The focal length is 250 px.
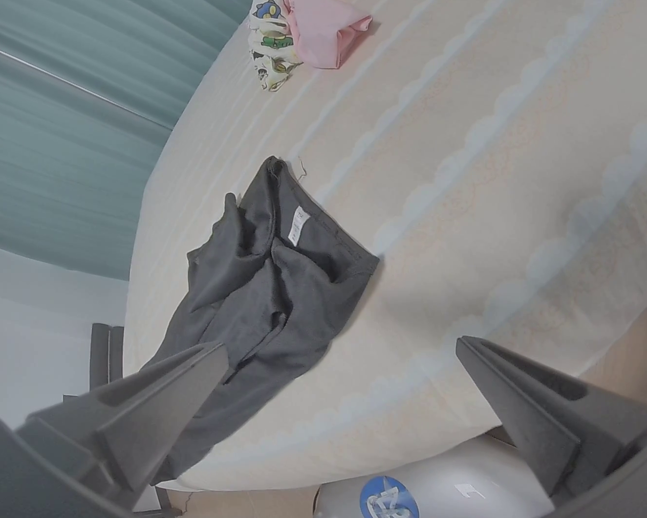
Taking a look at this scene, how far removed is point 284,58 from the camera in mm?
292

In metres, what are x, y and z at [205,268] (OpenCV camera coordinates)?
(-0.150, 0.015, 0.311)

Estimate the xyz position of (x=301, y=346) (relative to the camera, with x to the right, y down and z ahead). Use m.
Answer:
(-0.016, 0.066, 0.190)

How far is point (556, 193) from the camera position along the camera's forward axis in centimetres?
9.5

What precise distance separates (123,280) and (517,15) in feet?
10.66

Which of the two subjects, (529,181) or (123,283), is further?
(123,283)

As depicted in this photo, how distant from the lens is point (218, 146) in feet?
1.47

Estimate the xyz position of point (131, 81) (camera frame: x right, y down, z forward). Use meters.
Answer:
(-1.162, -0.985, 1.050)

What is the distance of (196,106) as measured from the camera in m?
0.83

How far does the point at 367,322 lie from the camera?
164mm

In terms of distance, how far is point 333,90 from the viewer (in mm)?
233

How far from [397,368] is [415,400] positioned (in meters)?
0.02

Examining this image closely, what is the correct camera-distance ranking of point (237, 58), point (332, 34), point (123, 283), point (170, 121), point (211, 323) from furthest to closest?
point (123, 283)
point (170, 121)
point (237, 58)
point (211, 323)
point (332, 34)

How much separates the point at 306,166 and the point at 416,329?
178 mm

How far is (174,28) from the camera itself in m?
0.92

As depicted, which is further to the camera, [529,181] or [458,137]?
[458,137]

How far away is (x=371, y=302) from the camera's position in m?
0.16

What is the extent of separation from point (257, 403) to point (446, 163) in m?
0.25

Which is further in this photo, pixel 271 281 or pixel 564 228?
pixel 271 281

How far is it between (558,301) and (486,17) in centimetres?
21.4

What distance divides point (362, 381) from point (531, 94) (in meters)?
0.21

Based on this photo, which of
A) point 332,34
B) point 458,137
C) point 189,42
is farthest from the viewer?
point 189,42

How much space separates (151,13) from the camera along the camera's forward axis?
80.7cm
